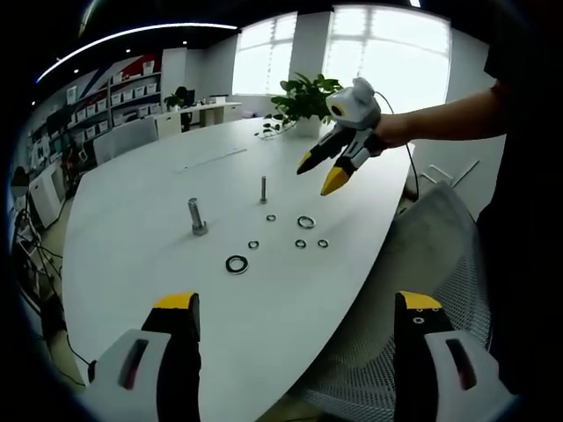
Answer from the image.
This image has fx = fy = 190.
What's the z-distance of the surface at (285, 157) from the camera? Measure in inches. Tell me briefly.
Somewhere near 25 in.
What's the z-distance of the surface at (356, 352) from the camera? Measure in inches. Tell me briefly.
Somewhere near 7 in.
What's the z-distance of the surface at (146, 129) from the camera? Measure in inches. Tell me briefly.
Somewhere near 31 in.
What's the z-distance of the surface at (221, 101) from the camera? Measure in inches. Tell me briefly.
Somewhere near 119 in.
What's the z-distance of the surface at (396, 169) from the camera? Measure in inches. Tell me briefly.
Somewhere near 28 in.
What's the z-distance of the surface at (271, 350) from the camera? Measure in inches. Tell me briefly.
Somewhere near 7 in.
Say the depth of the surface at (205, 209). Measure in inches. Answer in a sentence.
It's about 14 in away.
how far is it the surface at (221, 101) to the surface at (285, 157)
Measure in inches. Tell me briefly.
approx 135 in
